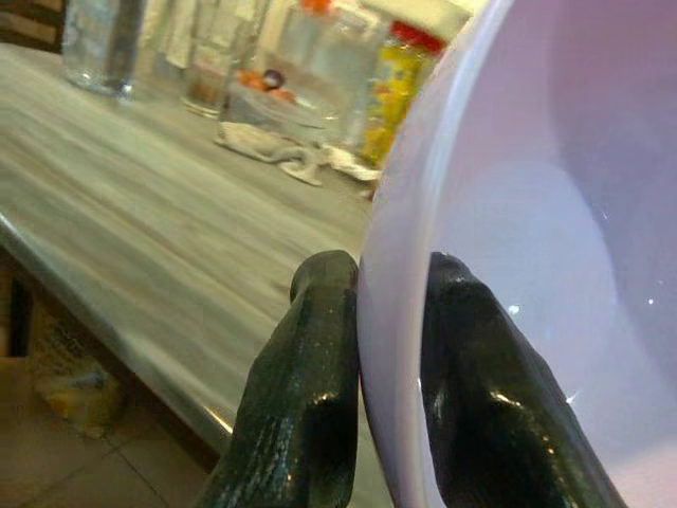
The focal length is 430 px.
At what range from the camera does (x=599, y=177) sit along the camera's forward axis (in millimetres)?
123

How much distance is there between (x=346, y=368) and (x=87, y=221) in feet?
0.952

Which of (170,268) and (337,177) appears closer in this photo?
(170,268)

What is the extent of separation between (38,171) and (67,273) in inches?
5.20

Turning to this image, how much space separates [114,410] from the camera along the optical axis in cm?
92.0

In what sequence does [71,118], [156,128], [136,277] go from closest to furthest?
[136,277] < [71,118] < [156,128]

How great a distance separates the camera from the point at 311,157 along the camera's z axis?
67.4 cm

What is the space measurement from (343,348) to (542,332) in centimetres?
8.8

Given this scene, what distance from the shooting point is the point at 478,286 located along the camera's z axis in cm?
7.2

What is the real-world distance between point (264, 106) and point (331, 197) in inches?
8.01

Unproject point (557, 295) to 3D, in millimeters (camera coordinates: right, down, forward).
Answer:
(66, 15, 128)

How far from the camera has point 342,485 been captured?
0.208ft

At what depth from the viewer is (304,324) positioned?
6.6 centimetres

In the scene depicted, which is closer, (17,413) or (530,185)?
(530,185)

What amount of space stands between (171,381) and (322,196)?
1.194 ft

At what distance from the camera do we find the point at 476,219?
11.1 cm

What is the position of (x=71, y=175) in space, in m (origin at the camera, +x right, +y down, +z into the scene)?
(-0.214, -0.057, 0.340)

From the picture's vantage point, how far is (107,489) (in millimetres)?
822

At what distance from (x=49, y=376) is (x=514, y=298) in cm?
100.5

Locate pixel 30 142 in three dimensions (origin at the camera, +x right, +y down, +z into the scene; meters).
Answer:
(-0.264, -0.089, 0.363)

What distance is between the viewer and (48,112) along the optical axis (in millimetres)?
436

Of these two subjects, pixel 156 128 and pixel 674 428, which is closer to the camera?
pixel 674 428

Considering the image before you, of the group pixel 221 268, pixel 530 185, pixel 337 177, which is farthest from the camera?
pixel 337 177
